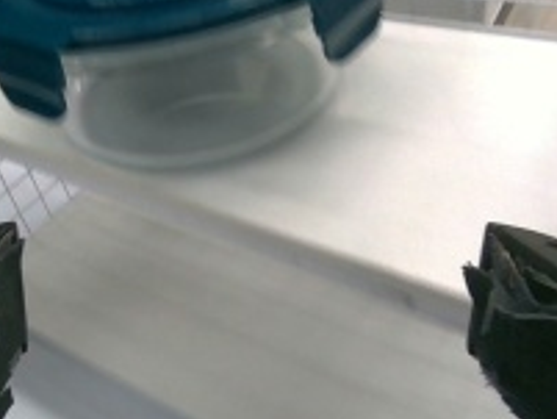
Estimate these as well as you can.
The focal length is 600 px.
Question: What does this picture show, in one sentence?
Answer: It shows a clear container with a blue lid resting on a white shelf-like surface, seen from between two dark gripper fingers.

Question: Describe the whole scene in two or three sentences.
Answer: A clear, rounded container with a dark blue lid sits on a pale, whitish surface near the top of the view. Below that surface's front edge is another pale, flat surface, with a bit of a grid pattern visible at the left. Dark, rough-edged gripper fingers show at the left and right sides, and the picture is somewhat blurry.

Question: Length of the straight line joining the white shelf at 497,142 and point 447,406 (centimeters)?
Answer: 17.8

